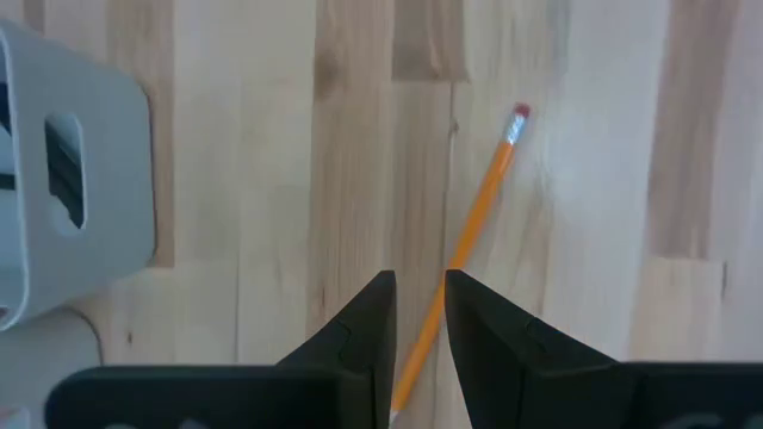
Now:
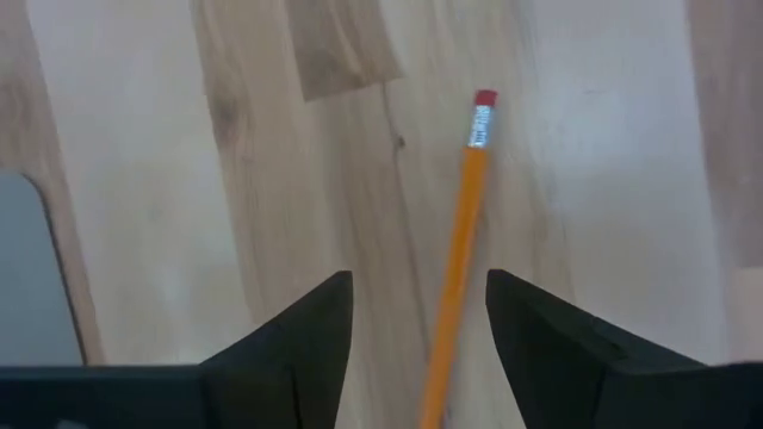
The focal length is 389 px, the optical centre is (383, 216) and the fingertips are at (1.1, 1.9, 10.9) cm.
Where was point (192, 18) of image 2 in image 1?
out of view
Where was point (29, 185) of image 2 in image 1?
[141, 92]
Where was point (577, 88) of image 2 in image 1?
[579, 119]
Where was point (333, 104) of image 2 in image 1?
[413, 88]
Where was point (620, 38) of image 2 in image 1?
[616, 91]
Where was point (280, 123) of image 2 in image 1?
[369, 93]
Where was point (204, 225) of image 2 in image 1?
[287, 158]
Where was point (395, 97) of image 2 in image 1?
[459, 93]
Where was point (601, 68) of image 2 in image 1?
[600, 107]
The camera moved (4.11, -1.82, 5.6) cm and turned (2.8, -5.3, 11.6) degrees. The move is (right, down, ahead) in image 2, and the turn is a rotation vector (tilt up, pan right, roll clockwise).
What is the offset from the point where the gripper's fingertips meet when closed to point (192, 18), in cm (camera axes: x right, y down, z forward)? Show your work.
Same point in image 1: out of view, so can't triangulate
Depth by eye ≈ 16.3 cm
Right of the camera = (x - centre x) × depth / focal length = (192 - 383) × 16.3 / 389 = -8.0 cm
Down from the camera = (y - centre y) × depth / focal length = (18 - 216) × 16.3 / 389 = -8.3 cm
Offset = (right, down, depth) - fingertips = (-8.0, -8.3, 16.3) - (1.1, 1.9, 10.9) = (-9.1, -10.2, 5.4) cm
If I closed now, would that point be between the fingertips? no
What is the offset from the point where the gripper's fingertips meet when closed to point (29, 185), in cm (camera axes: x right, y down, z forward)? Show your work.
Same point in image 1: (141, 92)
Lens distortion: small
Without the rotation = (141, 92) rotated by (-2.8, 5.3, -11.6) degrees = (174, 163)
Disparity in x = 174 - 29 = 145 px
Pixels from centre = 174 - 383 = -209 px
Depth = (focal length × move right - pixels from centre × move ahead) / disparity = (389 × 4.11 - (-209) × 5.6) / 145 = (1598.79 - (-1170.4)) / 145 = 2769.19 / 145 = 19.1 cm
Right of the camera ≈ -17.7 cm
Down from the camera ≈ -1.6 cm
Offset = (right, down, depth) - fingertips = (-17.7, -1.6, 19.1) - (1.1, 1.9, 10.9) = (-18.8, -3.5, 8.2) cm
If I closed now, would that point be between the fingertips? no
